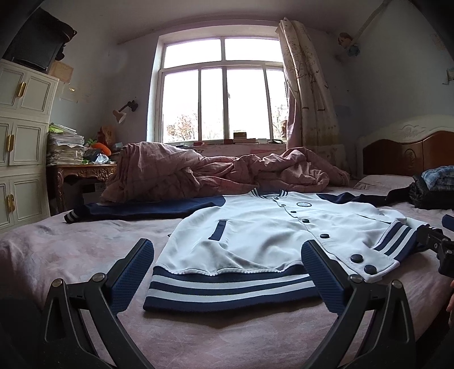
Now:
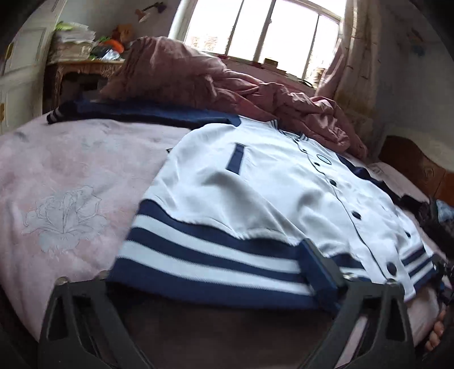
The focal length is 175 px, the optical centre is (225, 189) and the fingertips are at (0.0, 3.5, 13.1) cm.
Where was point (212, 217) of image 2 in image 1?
[194, 268]
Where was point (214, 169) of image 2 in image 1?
[200, 240]
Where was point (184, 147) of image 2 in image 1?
[179, 231]
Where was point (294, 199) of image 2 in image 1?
[260, 244]
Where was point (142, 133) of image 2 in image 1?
[148, 227]
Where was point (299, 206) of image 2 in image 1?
[264, 247]
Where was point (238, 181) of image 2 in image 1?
[214, 243]
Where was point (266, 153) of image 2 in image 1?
[245, 220]
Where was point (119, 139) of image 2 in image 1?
[132, 233]
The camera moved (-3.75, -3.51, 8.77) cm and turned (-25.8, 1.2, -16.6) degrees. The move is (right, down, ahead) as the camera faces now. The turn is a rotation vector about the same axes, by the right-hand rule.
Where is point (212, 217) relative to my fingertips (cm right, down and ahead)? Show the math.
Same point in image 1: (194, 268)
Lens distortion: too large to triangulate
Depth ≈ 12.4 cm
Right of the camera = (x - centre x) · depth / focal length = (212 - 225) · 12.4 / 175 = -0.9 cm
Down from the camera = (y - centre y) · depth / focal length = (217 - 189) · 12.4 / 175 = 2.0 cm
Offset = (right, down, depth) - fingertips = (-0.9, 2.0, 12.4) - (0.0, 3.5, 13.1) = (-0.9, -1.5, -0.7) cm
Between the fingers? maybe
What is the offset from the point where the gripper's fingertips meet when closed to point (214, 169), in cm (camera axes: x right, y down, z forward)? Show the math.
Same point in image 1: (200, 240)
Lens distortion: too large to triangulate
Depth ≈ 17.9 cm
Right of the camera = (x - centre x) · depth / focal length = (214 - 225) · 17.9 / 175 = -1.1 cm
Down from the camera = (y - centre y) · depth / focal length = (169 - 189) · 17.9 / 175 = -2.0 cm
Offset = (right, down, depth) - fingertips = (-1.1, -2.0, 17.9) - (0.0, 3.5, 13.1) = (-1.1, -5.5, 4.8) cm
Between the fingers? no
